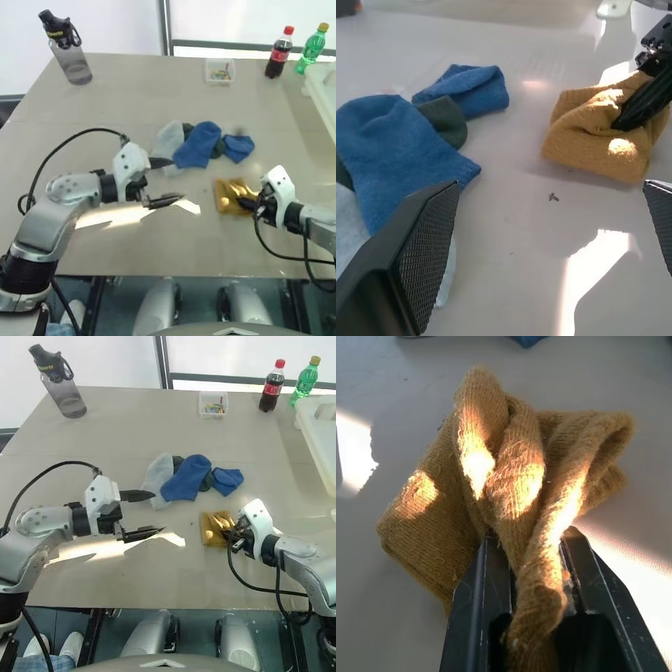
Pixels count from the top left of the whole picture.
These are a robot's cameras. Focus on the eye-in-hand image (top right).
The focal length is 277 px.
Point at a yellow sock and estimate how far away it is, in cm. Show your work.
Pixel: (600, 134)
Endpoints: (592, 172), (621, 79)
Size in pixels = sqrt((621 - 592)^2 + (172 - 79)^2) = 97 px
Physical size ≈ 8.1 cm
Depth = focal length * physical size / size in pixels = 277 * 8.1 / 97 = 23.1 cm
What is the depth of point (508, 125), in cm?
26.6
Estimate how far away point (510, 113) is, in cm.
27.7
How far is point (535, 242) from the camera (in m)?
0.187
